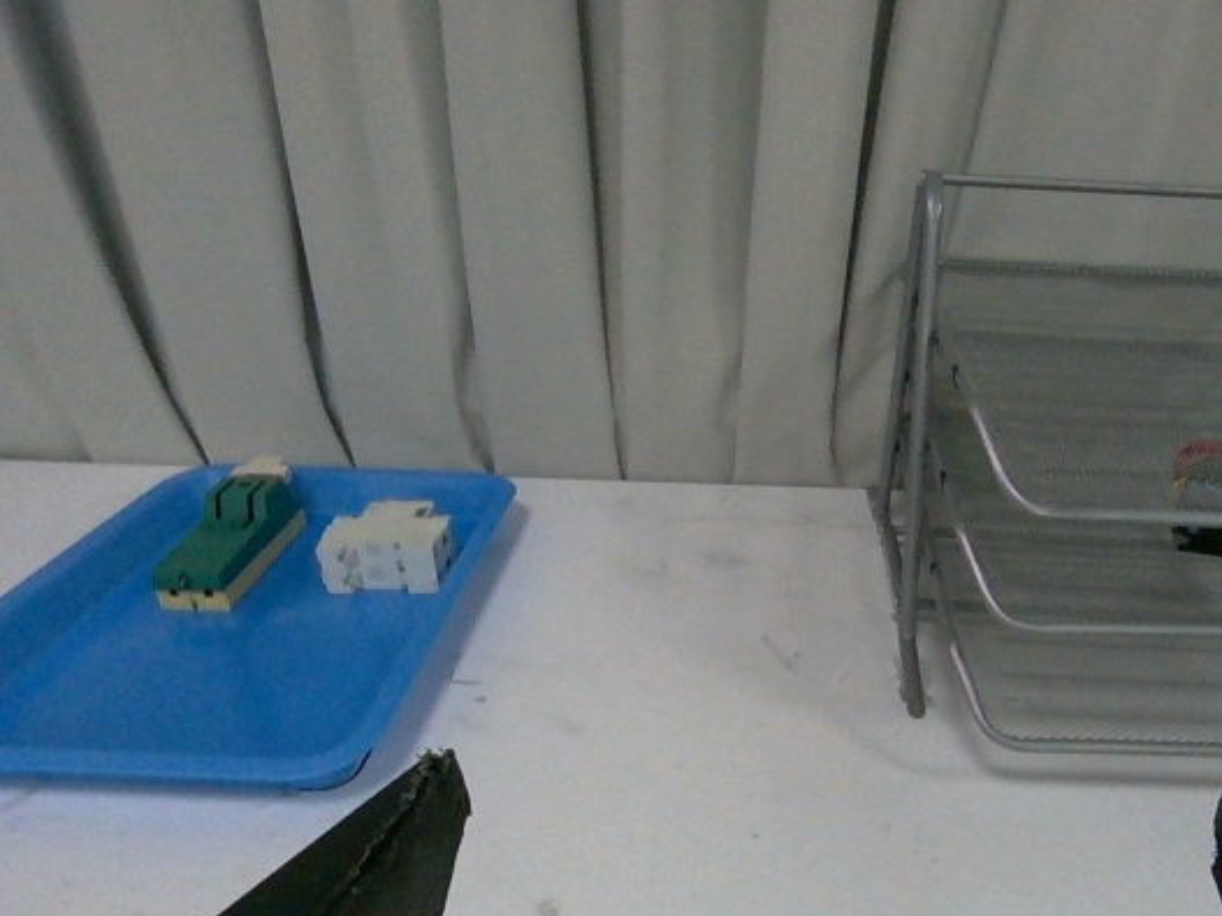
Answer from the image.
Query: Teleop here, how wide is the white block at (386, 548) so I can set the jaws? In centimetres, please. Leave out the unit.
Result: 8.7
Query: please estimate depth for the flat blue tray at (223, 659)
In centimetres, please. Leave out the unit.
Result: 54.5
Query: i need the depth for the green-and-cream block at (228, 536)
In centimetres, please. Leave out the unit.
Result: 62.0
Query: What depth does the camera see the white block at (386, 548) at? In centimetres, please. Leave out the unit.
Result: 60.4
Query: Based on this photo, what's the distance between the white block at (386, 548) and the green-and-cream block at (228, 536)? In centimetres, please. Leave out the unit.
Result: 11.5
